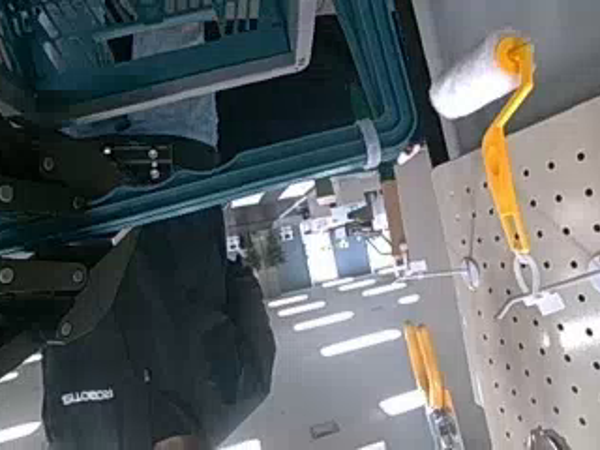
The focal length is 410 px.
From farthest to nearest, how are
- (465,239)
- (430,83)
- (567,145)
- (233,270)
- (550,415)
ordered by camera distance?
(233,270) → (430,83) → (465,239) → (550,415) → (567,145)

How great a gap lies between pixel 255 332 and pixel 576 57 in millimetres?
752

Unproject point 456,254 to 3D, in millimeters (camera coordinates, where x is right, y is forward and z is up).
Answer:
(194, 498, -36)

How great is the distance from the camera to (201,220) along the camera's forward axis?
2.863ft

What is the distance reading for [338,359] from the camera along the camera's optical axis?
4.070 m

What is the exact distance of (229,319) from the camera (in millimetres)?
859

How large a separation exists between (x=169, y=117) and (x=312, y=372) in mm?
3659

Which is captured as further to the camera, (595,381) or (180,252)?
(180,252)

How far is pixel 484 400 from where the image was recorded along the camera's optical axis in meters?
0.496

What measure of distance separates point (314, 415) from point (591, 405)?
373.9cm

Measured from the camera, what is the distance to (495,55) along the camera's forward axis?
26.6 centimetres

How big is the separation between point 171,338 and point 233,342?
135mm

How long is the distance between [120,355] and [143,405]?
10.1cm

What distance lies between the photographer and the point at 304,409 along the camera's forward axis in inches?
148.66

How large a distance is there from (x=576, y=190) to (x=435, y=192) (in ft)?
0.658

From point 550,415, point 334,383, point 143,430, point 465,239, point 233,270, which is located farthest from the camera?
point 334,383

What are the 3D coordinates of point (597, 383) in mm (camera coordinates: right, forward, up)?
(252, 333, -135)

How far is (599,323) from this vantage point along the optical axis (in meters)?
0.322

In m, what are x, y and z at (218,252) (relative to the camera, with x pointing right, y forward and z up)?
(-0.176, 0.889, -0.059)

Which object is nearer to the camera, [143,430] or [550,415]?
[550,415]

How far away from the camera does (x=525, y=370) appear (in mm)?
413

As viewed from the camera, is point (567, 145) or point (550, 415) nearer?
point (567, 145)

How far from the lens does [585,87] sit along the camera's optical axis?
0.337m
